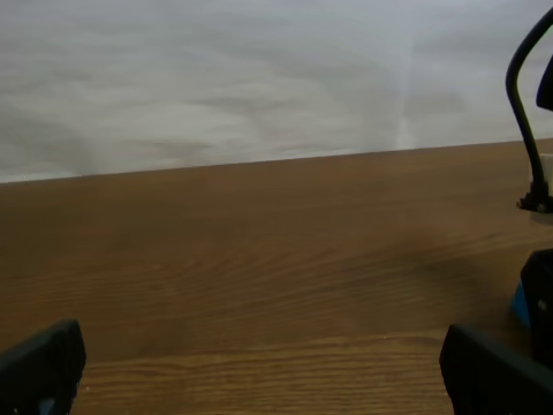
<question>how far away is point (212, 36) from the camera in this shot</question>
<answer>I'd estimate 20.9 in.</answer>
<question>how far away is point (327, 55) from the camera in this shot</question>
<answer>I'd estimate 22.4 in.</answer>
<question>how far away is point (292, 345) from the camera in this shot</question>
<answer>I'd estimate 12.0 in.</answer>
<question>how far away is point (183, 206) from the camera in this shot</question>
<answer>I'd estimate 20.1 in.</answer>
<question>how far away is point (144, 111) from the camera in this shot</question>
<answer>I'd estimate 22.3 in.</answer>
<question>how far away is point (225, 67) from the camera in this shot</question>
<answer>I'd estimate 21.9 in.</answer>
